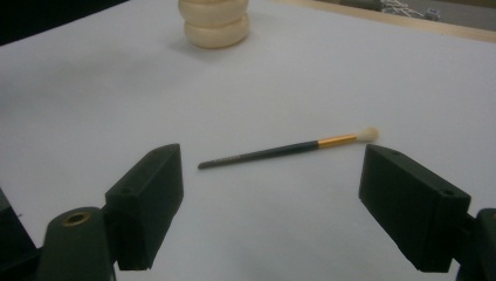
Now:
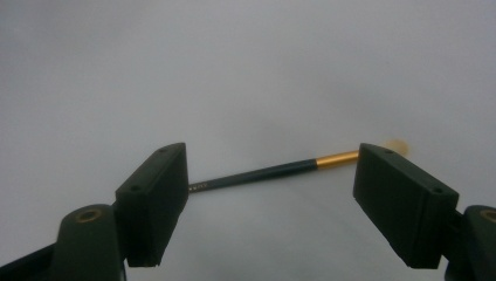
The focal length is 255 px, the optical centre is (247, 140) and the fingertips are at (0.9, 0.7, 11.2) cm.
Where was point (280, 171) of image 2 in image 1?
[285, 150]
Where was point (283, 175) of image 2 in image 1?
[288, 153]
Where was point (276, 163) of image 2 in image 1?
[279, 144]
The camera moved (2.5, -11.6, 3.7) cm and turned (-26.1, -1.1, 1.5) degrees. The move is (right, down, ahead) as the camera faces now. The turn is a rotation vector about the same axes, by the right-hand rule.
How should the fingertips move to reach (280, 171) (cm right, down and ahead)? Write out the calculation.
Match in image 1: (285, 150)
Lens distortion: small
Without the rotation = (285, 150) rotated by (26.1, 1.1, -1.5) degrees = (293, 26)
Parallax in y = 26 − 171 = -145 px
Pixels from centre = 26 − 140 = -114 px
Depth = (focal length × move down − pixels from centre × move ahead) / parallax = (255 × (-11.6) − (-114) × 3.7) / (-145) = (-2958 − (-421.8)) / (-145) = -2536.2 / (-145) = 17.5 cm
Right of the camera = (x − centre x) × depth / focal length = (280 − 247) × 17.5 / 255 = 2.3 cm
Down from the camera = (y − centre y) × depth / focal length = (171 − 140) × 17.5 / 255 = 2.1 cm
Offset = (right, down, depth) − fingertips = (2.3, 2.1, 17.5) − (0.9, 0.7, 11.2) = (1.4, 1.4, 6.3) cm
Would closing now pinch that exact spot? no
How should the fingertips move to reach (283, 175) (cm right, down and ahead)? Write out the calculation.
Match in image 1: (288, 153)
Lens distortion: small
Without the rotation = (288, 153) rotated by (26.1, 1.1, -1.5) degrees = (296, 29)
Parallax in y = 29 − 175 = -146 px
Pixels from centre = 29 − 140 = -111 px
Depth = (focal length × move down − pixels from centre × move ahead) / parallax = (255 × (-11.6) − (-111) × 3.7) / (-146) = (-2958 − (-410.7)) / (-146) = -2547.3 / (-146) = 17.4 cm
Right of the camera = (x − centre x) × depth / focal length = (283 − 247) × 17.4 / 255 = 2.5 cm
Down from the camera = (y − centre y) × depth / focal length = (175 − 140) × 17.4 / 255 = 2.4 cm
Offset = (right, down, depth) − fingertips = (2.5, 2.4, 17.4) − (0.9, 0.7, 11.2) = (1.6, 1.7, 6.2) cm
Would closing now pinch that exact spot? no
